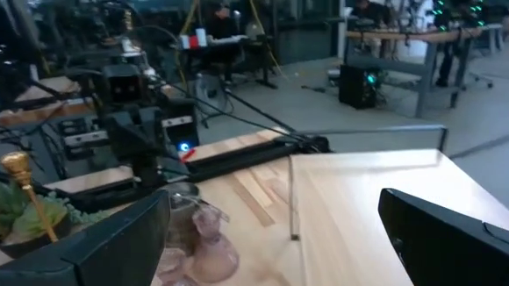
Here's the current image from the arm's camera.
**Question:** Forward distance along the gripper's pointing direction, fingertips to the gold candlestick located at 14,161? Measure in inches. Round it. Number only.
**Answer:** 8

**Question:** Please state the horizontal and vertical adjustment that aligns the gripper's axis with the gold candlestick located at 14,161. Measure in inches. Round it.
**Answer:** 12 to the left, 3 down

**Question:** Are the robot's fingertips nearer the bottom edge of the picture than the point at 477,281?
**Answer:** no

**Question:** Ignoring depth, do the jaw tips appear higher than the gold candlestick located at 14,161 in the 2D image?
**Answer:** no

